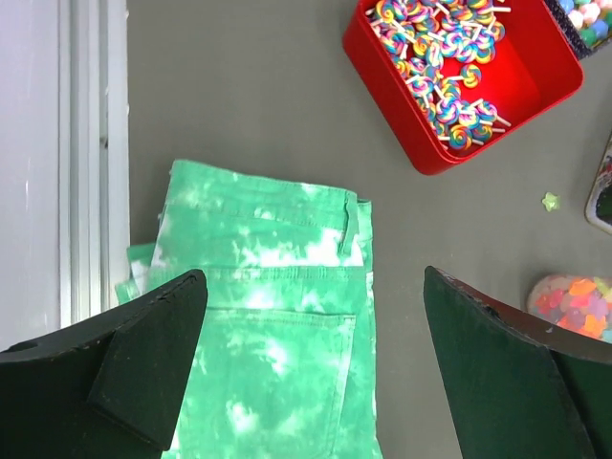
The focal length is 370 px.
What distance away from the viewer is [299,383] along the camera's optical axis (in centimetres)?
33.1

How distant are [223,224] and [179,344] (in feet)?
0.65

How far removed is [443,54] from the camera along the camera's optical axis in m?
0.40

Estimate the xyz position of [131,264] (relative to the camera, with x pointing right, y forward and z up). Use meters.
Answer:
(-0.150, 0.312, -0.029)

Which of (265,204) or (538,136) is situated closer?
(265,204)

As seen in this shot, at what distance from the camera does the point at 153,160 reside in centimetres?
35.6

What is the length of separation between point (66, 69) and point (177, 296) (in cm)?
36.5

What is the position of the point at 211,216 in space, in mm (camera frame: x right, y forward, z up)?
(-83, 312, 11)

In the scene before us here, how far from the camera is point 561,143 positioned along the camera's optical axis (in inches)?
17.07

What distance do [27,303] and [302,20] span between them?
37.5 centimetres

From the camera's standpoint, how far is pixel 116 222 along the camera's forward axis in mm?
354

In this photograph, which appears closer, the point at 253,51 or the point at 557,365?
the point at 557,365

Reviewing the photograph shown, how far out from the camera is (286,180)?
1.233ft

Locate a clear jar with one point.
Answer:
(574,304)

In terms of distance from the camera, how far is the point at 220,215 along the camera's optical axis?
31.4 centimetres

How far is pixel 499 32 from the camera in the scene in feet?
1.38

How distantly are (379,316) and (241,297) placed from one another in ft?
0.48

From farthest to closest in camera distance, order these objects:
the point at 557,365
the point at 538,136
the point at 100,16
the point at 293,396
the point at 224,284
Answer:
the point at 538,136 > the point at 100,16 > the point at 293,396 > the point at 224,284 > the point at 557,365
